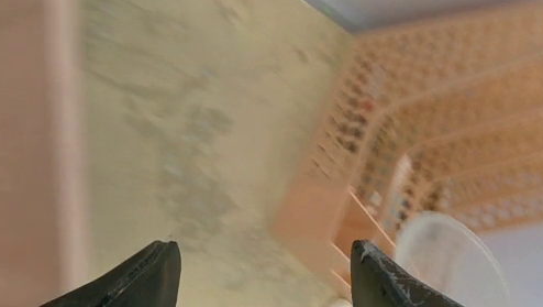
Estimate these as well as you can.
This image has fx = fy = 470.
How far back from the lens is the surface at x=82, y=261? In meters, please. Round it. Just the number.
0.23

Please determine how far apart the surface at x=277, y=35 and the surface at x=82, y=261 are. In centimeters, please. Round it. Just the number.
39

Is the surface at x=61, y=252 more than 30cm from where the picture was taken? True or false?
False

